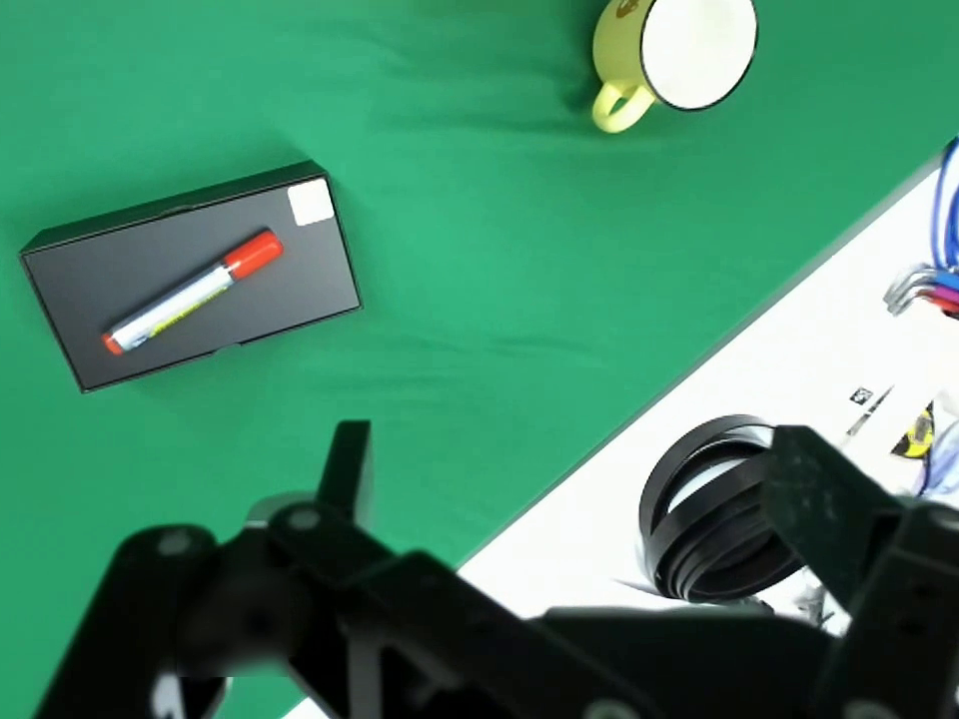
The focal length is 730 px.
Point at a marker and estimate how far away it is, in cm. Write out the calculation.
Position in the image: (257, 253)
Edge pixels: (106, 348), (278, 239)
Size in pixels = √((278 − 106)² + (348 − 239)²) = 204 px
True size ≈ 13.1 cm
Distance from the camera = focal length × true size ÷ size in pixels = 730 × 13.1 ÷ 204 = 46.9 cm
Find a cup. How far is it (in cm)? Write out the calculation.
Position in the image: (674, 46)
Edge pixels: (595, 66), (748, 66)
Size in pixels = 748 − 595 = 153 px
True size ≈ 11.2 cm
Distance from the camera = focal length × true size ÷ size in pixels = 730 × 11.2 ÷ 153 = 53.4 cm
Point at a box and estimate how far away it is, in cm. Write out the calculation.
Position in the image: (110, 261)
Edge pixels: (46, 316), (343, 234)
Size in pixels = √((343 − 46)² + (316 − 234)²) = 308 px
True size ≈ 20.0 cm
Distance from the camera = focal length × true size ÷ size in pixels = 730 × 20.0 ÷ 308 = 47.4 cm
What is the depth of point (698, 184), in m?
0.663
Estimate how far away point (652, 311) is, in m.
0.700
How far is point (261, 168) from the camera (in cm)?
55.1
